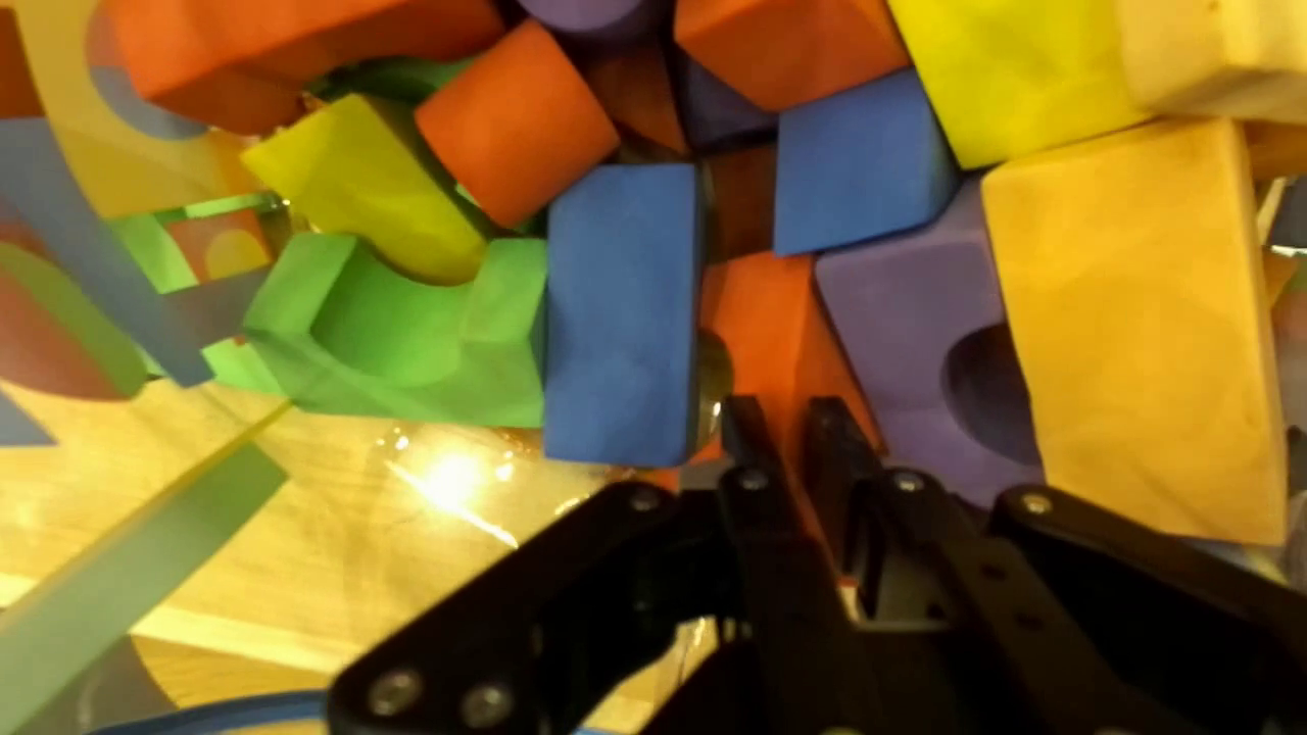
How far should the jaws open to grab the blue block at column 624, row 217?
approximately 35 millimetres
